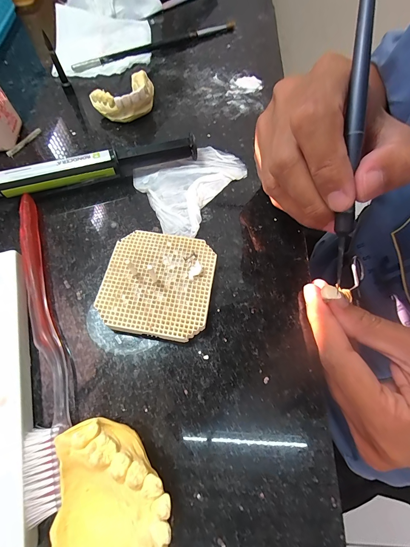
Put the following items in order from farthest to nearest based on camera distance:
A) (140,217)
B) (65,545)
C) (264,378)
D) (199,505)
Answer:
(140,217) > (264,378) > (199,505) > (65,545)

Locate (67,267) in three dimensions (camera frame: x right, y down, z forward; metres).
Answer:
(-0.091, -0.004, 0.182)

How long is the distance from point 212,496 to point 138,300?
10.5 cm

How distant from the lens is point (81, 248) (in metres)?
0.189

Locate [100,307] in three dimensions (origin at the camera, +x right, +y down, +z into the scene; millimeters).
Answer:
(-61, 20, 160)

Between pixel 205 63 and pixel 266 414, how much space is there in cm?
32.8

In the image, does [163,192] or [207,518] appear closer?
[207,518]

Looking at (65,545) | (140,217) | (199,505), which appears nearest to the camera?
(65,545)

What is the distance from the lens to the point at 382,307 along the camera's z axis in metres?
0.294

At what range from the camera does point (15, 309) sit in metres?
0.159

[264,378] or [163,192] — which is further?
[163,192]

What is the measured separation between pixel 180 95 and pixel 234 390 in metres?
0.263

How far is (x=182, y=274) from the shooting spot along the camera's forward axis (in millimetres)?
170

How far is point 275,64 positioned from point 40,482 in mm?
379

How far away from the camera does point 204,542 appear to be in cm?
12.3

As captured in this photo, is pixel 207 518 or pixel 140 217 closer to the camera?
pixel 207 518

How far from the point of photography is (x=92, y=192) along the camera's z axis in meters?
0.211

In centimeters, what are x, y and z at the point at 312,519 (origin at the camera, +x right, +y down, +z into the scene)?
(4.9, 11.3, 12.6)

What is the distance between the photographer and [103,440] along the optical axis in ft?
0.377

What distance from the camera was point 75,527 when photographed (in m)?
0.111

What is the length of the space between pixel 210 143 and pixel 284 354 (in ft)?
0.589

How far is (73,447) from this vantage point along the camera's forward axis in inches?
4.45

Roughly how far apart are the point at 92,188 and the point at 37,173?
0.120ft
